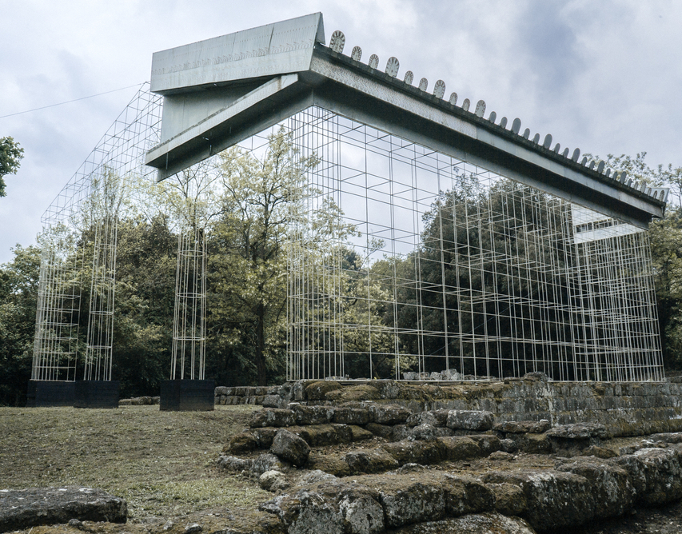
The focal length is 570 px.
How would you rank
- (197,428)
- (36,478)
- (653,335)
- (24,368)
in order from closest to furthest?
(36,478)
(197,428)
(24,368)
(653,335)

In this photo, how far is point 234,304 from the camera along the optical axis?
21266 mm

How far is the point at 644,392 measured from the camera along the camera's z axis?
1781cm

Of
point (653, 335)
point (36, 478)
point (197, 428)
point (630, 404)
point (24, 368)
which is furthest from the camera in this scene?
point (653, 335)

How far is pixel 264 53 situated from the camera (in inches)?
512

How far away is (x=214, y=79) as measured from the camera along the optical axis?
14.2 meters

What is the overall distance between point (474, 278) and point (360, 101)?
45.6 feet

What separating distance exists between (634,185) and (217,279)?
17164 millimetres

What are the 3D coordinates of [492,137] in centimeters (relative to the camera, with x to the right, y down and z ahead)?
(458, -391, 1731)

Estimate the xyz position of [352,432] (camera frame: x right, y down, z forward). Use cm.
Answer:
(15, 226, 777)

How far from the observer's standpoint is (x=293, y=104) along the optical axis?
1315 centimetres

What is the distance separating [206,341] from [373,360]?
967 centimetres

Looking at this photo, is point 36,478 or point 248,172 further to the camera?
point 248,172

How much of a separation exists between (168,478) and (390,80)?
10826 millimetres

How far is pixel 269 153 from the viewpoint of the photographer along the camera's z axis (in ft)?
71.3

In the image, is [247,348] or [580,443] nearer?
[580,443]

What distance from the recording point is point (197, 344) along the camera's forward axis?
23.7m

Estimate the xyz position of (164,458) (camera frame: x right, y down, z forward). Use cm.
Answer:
(-223, 241, 721)

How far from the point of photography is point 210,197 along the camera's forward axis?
23172 millimetres

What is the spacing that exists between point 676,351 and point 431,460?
23.9 m

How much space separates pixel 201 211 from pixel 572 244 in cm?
1590

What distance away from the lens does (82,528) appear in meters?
2.90
